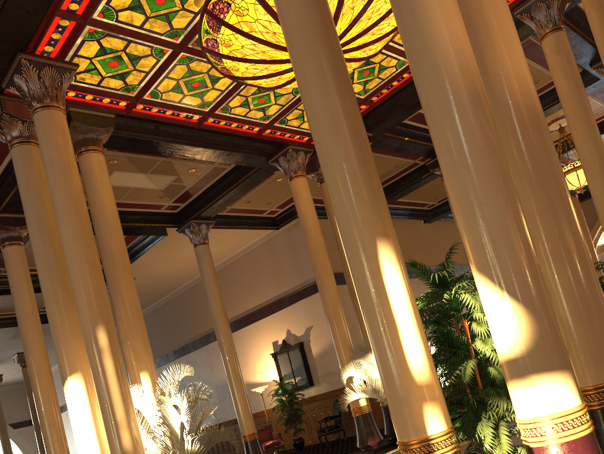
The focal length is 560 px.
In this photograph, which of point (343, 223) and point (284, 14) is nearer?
point (343, 223)

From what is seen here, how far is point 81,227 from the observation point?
6.62 meters

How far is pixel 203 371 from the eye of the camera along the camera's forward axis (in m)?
19.2

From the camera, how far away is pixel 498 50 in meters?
3.82

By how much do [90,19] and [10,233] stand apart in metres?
4.91

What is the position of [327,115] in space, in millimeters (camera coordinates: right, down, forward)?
(160, -694, 3749)

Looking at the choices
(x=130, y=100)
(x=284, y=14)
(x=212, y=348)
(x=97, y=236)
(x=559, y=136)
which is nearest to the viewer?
(x=284, y=14)

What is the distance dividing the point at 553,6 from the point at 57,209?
7107mm

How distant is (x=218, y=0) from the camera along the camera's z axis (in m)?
7.18

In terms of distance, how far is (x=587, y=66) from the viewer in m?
11.0

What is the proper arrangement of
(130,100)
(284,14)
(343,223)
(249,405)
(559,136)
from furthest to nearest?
(559,136) → (249,405) → (130,100) → (284,14) → (343,223)

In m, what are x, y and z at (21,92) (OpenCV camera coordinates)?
(-3.25, -1.50, 7.15)

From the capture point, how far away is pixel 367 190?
11.8ft

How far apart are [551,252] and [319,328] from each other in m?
12.2

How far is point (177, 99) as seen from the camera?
29.8 ft

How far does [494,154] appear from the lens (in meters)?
3.00

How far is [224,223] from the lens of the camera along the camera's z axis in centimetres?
1427

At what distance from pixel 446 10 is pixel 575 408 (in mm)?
2219

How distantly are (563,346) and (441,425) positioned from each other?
0.88 m

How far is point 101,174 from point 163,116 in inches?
69.8

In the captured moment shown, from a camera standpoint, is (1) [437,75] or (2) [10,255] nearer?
(1) [437,75]

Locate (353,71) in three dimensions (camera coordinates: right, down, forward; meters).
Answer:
(0.82, -2.47, 9.64)

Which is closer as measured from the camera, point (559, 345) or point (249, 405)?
point (559, 345)
